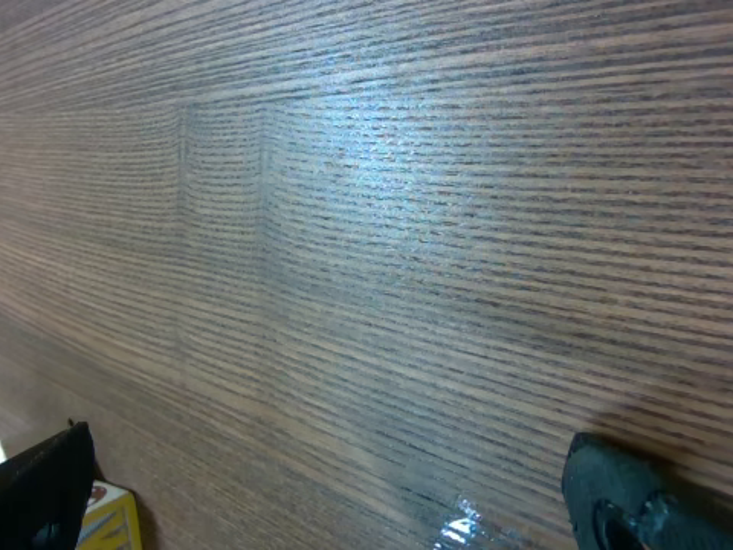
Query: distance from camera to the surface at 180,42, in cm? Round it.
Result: 13 centimeters
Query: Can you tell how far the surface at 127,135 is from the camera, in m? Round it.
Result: 0.15 meters
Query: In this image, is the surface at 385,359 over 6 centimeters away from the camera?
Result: Yes
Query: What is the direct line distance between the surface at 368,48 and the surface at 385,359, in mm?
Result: 69 millimeters
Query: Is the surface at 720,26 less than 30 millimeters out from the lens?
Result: No
